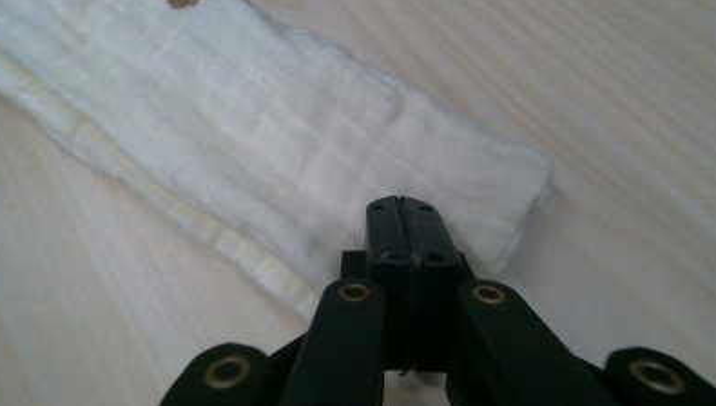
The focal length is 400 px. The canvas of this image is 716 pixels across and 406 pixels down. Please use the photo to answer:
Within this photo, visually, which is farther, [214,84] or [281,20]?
[281,20]

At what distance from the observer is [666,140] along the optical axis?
0.13 m

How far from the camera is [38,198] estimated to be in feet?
0.41

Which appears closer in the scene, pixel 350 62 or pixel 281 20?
pixel 350 62

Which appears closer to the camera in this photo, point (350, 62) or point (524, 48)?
point (350, 62)

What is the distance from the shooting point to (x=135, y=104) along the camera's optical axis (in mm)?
118

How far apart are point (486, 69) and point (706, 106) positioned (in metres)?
0.07

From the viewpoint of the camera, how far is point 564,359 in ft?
0.18

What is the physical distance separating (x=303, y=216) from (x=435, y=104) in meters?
0.05

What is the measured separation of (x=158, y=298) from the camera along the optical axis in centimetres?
11.4

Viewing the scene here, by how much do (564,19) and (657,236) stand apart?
0.276 ft

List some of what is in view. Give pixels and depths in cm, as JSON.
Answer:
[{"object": "cloth", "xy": [247, 125], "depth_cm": 11.2}]

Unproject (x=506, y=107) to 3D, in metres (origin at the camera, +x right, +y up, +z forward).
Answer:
(0.050, 0.032, 0.133)

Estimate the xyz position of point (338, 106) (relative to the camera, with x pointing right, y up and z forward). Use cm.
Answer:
(-0.6, 2.8, 11.3)

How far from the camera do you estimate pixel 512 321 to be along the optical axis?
6.2 centimetres

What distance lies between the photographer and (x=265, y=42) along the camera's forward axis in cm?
12.6

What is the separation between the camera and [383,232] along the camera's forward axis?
0.08 m

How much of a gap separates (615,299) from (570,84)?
73 mm
